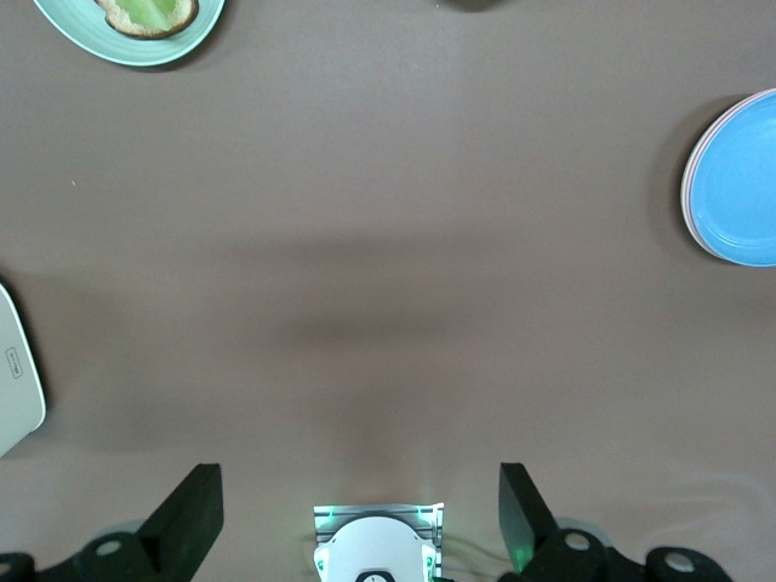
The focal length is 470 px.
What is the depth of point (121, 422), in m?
0.636
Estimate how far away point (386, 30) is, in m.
0.492
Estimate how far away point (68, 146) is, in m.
0.515
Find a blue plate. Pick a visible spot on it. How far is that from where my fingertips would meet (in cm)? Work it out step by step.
Where the fingertips would meet: at (362, 473), depth ≈ 16.4 cm
Blue plate: at (742, 194), depth ≈ 56.3 cm
Ahead = object depth - fingertip depth = 56.3 - 16.4 = 39.9 cm
Right of the fingertips ≈ 43.5 cm
Down from the fingertips ≈ -18.5 cm
Straight-line distance = √(ahead² + right² + down²) = √(39.9² + 43.5² + (-18.5)²) = 61.9 cm
